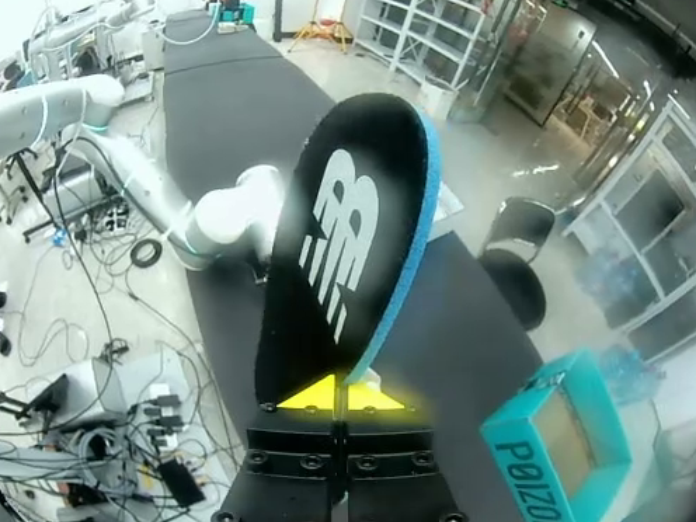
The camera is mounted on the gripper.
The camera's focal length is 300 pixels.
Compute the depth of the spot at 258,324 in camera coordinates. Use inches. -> Depth: 22.0 in.
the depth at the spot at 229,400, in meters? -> 0.464 m or so.
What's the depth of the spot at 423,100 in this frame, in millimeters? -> Roughly 3006 mm from the viewpoint.
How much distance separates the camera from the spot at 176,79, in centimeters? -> That's 108.5 cm.
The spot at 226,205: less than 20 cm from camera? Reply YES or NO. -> NO.
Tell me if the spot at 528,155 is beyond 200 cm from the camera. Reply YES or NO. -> YES.
